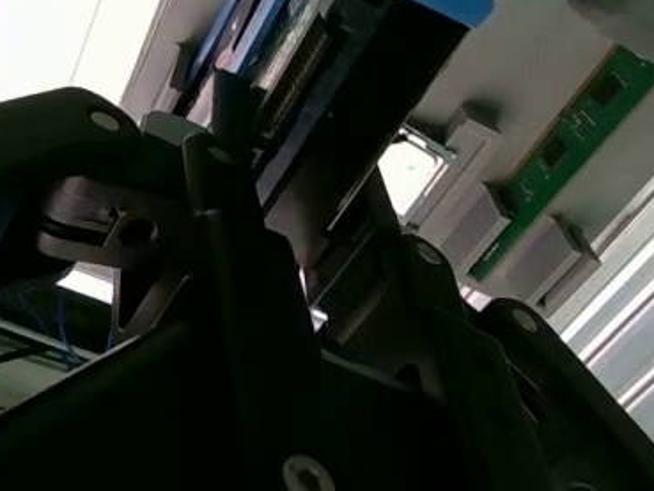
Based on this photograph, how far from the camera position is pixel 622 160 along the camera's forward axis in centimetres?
30.1

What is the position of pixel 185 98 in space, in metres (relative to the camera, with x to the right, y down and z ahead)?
(-0.054, -0.056, 0.258)

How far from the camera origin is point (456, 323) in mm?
106

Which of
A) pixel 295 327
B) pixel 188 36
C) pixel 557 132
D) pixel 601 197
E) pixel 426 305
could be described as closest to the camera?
pixel 295 327

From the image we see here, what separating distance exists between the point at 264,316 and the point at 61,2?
21.6 centimetres

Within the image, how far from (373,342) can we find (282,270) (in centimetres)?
2.7

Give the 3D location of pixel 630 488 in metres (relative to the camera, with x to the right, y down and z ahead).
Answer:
(0.040, 0.032, 0.102)

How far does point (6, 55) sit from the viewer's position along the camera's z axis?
26.1 centimetres

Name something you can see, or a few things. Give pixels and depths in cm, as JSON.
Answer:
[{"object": "disk", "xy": [360, 34], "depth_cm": 12.2}]

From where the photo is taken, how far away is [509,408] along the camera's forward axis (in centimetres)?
9.2

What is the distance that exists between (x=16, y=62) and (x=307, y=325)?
230 millimetres

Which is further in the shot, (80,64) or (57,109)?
(80,64)

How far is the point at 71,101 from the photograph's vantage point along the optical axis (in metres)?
0.104

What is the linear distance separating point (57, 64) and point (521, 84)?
182mm

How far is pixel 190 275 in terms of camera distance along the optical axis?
0.093 meters

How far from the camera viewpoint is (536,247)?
1.046 feet

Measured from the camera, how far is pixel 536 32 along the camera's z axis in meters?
0.265
